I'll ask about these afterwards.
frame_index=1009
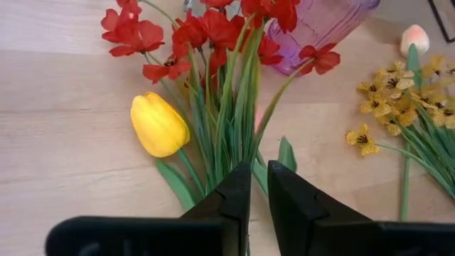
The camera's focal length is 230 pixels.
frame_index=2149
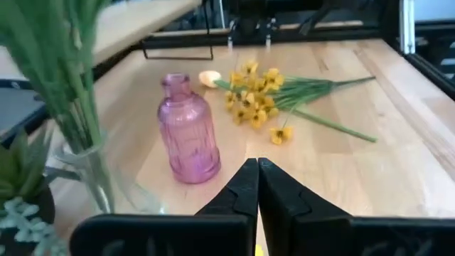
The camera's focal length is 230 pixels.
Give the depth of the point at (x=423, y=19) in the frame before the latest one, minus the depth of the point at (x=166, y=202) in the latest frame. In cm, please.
14.2cm

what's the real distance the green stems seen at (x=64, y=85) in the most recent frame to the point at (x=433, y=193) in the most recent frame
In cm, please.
35.2cm

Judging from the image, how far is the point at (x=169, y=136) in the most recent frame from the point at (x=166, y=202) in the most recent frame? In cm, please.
7.9cm

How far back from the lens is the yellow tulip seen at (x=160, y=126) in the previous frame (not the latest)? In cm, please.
14.6cm

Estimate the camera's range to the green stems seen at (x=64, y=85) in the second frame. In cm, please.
14.1cm

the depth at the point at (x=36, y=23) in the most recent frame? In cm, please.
12.5cm

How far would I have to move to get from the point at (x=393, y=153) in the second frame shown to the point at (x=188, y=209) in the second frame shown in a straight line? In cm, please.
26.6cm

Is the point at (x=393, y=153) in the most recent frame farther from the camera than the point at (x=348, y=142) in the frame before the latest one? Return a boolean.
true

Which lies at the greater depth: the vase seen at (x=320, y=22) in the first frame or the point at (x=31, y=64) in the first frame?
the vase seen at (x=320, y=22) in the first frame

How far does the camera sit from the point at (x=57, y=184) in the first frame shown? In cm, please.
14.1cm

